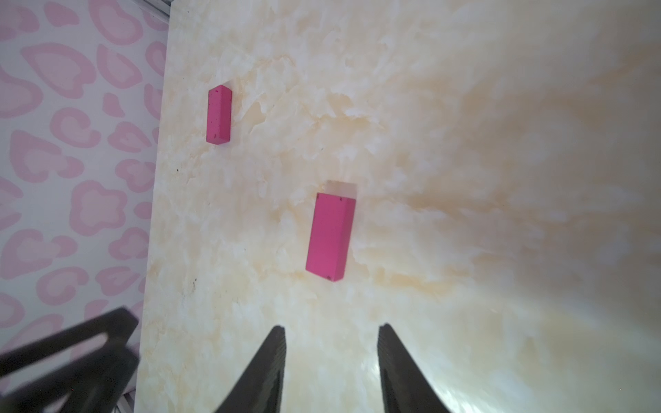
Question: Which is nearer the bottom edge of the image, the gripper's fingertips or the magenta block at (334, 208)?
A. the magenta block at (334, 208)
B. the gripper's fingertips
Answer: B

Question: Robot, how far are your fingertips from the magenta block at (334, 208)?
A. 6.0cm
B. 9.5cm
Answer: B

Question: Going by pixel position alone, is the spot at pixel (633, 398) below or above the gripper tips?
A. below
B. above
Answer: A

